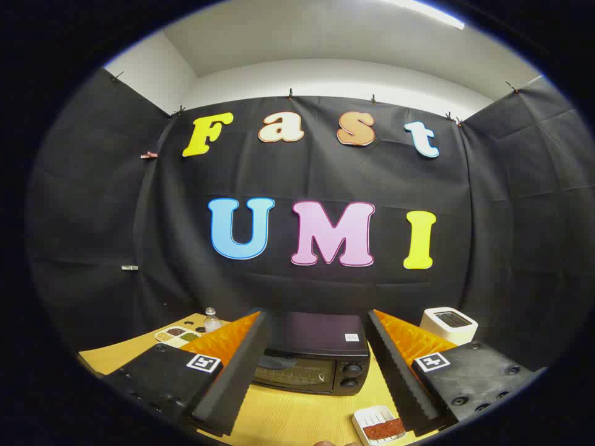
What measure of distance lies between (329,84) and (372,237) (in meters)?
1.134

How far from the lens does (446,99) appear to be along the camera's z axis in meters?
0.914

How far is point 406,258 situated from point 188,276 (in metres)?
1.045

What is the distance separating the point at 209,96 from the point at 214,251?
1271 millimetres

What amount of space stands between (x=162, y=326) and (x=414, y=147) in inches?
69.96

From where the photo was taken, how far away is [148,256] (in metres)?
0.869

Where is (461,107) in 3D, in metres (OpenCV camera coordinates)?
(1.200, -1.054, 0.893)

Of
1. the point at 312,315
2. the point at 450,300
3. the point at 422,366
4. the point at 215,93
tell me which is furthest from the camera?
the point at 215,93

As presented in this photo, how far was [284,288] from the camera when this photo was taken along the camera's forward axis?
84.9cm

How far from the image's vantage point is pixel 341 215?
0.873 metres

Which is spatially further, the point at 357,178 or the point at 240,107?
the point at 240,107

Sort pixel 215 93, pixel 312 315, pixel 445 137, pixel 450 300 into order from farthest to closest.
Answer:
pixel 215 93
pixel 445 137
pixel 450 300
pixel 312 315

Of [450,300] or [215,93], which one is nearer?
[450,300]

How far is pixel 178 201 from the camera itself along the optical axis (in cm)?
94.4

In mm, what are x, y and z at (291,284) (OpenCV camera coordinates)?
(-30, 304, 850)

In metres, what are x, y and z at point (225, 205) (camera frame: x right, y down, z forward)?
(-0.346, -0.099, 0.936)

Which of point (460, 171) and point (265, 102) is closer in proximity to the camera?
point (460, 171)

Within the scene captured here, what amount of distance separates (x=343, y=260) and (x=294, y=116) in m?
0.895

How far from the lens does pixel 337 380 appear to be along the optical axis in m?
0.284

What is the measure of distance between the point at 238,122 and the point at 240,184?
461 millimetres

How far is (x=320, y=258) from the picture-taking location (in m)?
0.854

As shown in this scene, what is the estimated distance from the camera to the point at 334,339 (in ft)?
1.199

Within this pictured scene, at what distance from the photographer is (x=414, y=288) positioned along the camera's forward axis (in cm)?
77.5
